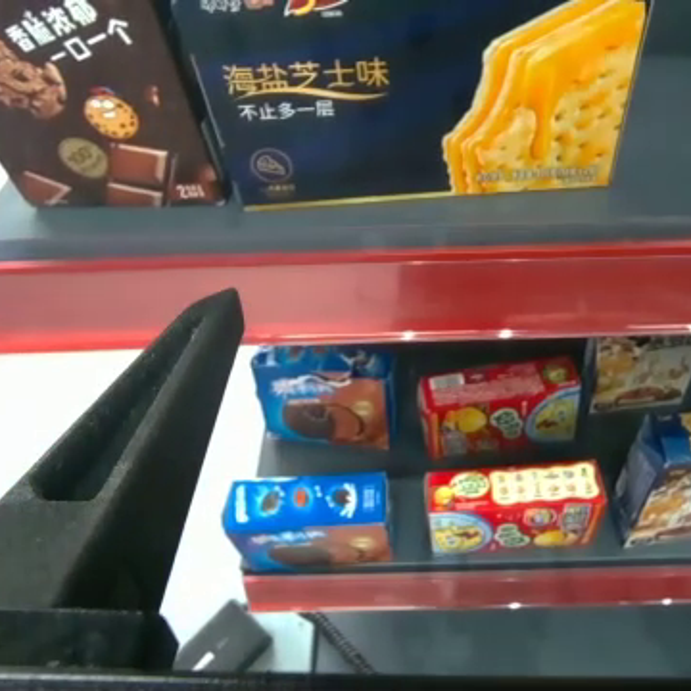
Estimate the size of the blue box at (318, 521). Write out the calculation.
Physical size ≈ 12.0 cm
Opposite edges: (225, 527), (386, 518)
Apparent size = √((386 − 225)² + (527 − 518)²) = 161 px
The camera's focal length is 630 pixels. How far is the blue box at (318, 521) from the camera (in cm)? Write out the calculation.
Depth = focal length × physical size / apparent size = 630 × 12.0 / 161 = 47.0 cm
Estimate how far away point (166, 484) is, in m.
0.094
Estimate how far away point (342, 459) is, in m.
0.571
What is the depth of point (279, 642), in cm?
89.8
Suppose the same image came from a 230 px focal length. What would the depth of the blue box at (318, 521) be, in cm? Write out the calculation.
Depth = focal length × physical size / apparent size = 230 × 12.0 / 161 = 17.1 cm
